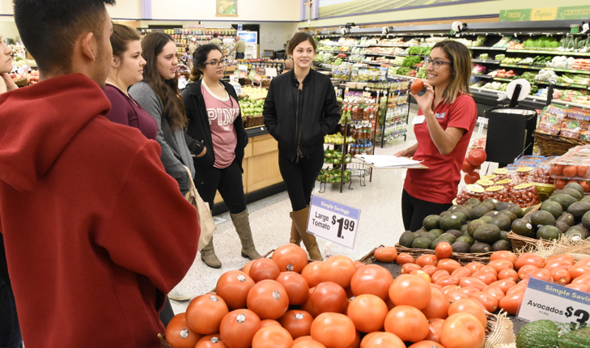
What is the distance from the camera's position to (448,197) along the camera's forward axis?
2.47 m

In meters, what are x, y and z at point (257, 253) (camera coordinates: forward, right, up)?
(3.40, -0.31, -0.66)

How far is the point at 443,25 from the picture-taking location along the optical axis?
10.6 m

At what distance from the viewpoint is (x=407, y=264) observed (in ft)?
5.83

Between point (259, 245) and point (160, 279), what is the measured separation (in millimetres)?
2744

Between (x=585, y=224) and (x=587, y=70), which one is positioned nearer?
(x=585, y=224)

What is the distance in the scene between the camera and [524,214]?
2.20 meters

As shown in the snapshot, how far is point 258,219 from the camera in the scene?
13.8 feet

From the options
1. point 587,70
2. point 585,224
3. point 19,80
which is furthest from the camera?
point 587,70

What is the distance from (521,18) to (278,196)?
6.98m

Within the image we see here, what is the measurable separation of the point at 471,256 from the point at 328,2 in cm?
1790

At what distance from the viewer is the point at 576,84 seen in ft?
24.2

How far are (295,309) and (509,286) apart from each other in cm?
84

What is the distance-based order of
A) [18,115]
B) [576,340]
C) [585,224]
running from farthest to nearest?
[585,224] → [576,340] → [18,115]

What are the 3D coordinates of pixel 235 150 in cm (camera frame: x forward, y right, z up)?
(316, -46, 18)

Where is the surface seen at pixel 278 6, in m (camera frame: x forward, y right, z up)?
(18.89, -0.78, 7.73)

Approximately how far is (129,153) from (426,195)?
1995 mm

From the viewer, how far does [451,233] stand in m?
2.11

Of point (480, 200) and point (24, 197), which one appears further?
point (480, 200)

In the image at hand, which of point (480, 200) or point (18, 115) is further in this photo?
point (480, 200)

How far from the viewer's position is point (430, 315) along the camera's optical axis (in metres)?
1.14

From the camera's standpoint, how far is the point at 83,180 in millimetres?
842

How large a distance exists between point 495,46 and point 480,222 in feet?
27.5
